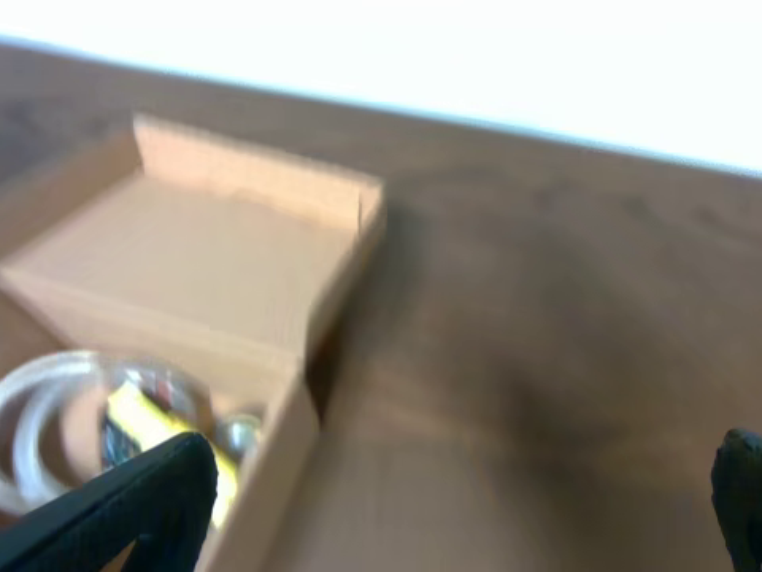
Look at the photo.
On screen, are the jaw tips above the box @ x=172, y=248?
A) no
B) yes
A) no

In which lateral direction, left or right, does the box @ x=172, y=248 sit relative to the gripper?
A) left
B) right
A) left

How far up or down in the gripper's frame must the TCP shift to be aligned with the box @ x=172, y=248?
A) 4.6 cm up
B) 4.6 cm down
B) 4.6 cm down

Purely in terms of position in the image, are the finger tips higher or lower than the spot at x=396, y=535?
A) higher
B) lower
A) higher

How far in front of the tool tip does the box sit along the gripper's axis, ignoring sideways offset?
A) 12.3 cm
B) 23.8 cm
B) 23.8 cm

